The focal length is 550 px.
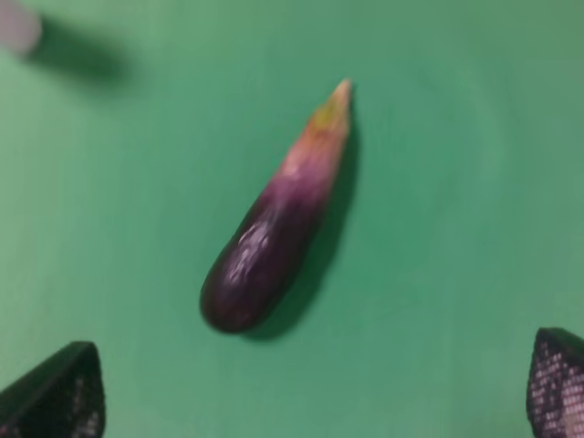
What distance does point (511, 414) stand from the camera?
332 millimetres

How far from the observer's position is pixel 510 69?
0.360 metres

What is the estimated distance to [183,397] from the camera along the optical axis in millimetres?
348

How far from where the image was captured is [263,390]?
1.130 ft

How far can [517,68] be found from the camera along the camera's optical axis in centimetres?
36.0

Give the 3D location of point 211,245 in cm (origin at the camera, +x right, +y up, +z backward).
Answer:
(-5.1, -1.5, -35.8)

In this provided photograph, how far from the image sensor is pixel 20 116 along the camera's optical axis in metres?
0.381

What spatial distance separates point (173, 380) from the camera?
35.0cm

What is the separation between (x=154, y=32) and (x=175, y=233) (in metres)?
0.141

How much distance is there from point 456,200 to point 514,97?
77mm

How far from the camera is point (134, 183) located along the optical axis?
368 millimetres

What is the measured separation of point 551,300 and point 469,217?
69mm

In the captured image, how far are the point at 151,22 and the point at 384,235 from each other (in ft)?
0.710

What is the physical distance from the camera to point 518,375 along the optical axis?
0.334 m

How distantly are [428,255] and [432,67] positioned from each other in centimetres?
12.5

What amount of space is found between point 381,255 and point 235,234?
9.4 cm

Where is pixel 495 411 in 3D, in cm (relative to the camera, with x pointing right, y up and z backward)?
(12.4, -11.3, -33.3)

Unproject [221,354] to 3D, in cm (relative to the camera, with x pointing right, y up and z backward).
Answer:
(-4.3, -8.3, -34.9)
